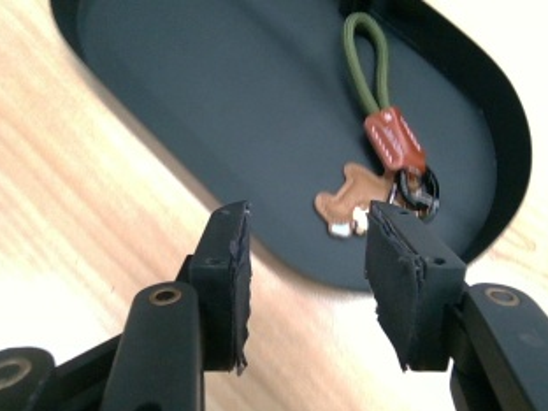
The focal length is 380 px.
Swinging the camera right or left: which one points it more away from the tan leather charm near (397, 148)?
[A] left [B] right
A
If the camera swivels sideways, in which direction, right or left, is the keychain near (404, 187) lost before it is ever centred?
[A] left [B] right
A
